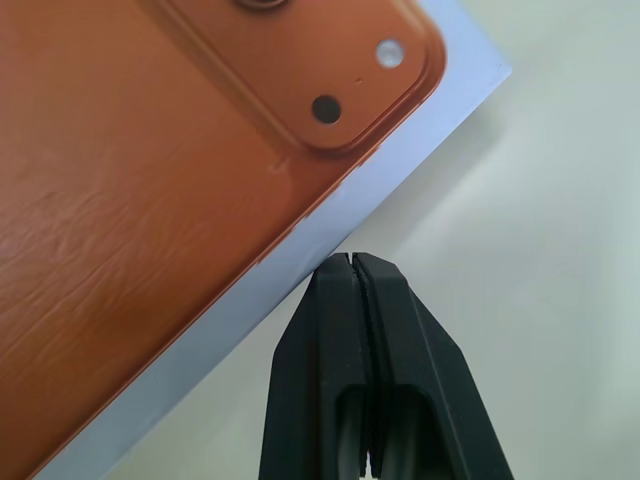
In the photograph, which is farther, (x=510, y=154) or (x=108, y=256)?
(x=510, y=154)

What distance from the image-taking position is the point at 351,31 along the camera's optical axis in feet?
0.312

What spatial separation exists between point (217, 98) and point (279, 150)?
0.061ft

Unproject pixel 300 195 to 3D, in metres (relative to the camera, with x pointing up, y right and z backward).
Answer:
(0.010, -0.003, -0.091)

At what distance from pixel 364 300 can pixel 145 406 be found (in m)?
0.052

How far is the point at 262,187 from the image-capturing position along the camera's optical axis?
0.090 meters

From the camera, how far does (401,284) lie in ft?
0.258

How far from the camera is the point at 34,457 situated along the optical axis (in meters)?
0.085

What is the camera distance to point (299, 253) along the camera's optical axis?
0.088 metres

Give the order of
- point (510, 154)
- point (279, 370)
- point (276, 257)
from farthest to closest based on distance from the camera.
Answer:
point (510, 154), point (276, 257), point (279, 370)

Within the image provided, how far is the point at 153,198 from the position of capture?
88mm

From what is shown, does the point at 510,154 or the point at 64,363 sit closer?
the point at 64,363

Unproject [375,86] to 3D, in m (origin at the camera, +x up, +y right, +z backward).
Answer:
(0.037, 0.014, -0.094)

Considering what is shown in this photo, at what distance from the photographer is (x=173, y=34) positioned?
0.296 ft

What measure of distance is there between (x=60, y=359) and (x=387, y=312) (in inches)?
2.79

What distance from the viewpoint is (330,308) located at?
2.85 inches

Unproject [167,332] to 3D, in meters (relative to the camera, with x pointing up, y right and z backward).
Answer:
(-0.021, -0.033, -0.089)

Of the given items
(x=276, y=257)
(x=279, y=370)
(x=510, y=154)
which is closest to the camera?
(x=279, y=370)

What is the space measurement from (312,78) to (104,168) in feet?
0.168

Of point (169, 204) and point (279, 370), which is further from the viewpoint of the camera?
point (169, 204)

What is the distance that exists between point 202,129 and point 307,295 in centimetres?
4.5

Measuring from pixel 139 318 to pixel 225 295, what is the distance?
0.021 m

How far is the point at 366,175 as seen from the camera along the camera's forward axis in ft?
0.293
